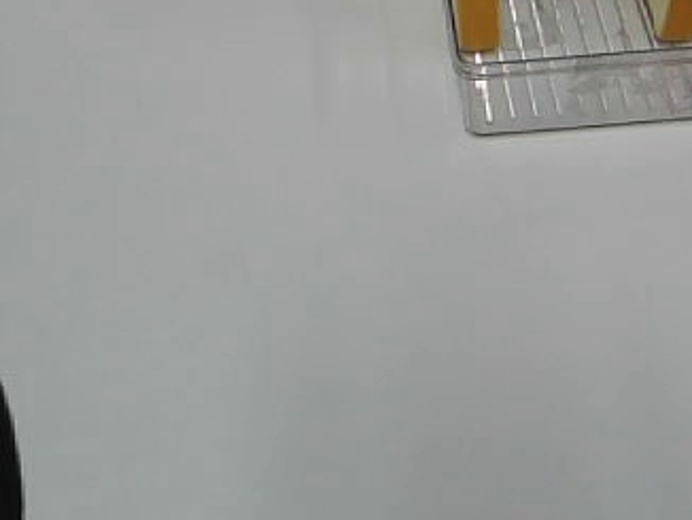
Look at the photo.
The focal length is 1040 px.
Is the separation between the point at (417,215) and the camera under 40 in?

Yes

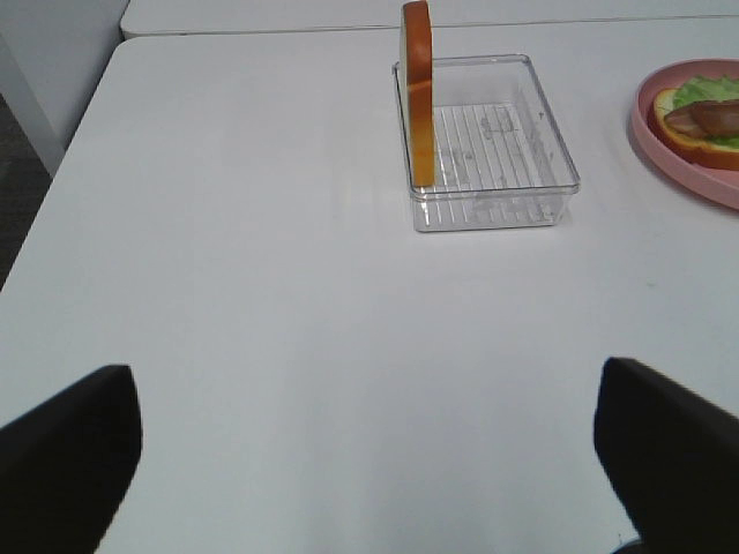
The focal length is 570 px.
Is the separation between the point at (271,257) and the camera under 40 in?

Yes

